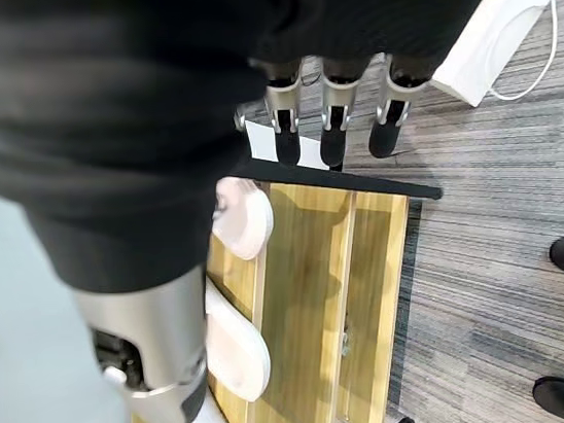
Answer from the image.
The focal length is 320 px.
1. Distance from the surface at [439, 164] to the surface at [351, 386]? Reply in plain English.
Looks like 50.6 cm.
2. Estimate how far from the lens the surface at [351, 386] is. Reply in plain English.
The camera is 69.3 cm from the surface at [351, 386].
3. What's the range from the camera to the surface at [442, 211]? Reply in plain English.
Estimated at 67.4 cm.
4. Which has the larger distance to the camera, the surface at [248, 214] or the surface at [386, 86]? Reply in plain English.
The surface at [248, 214] is deeper.
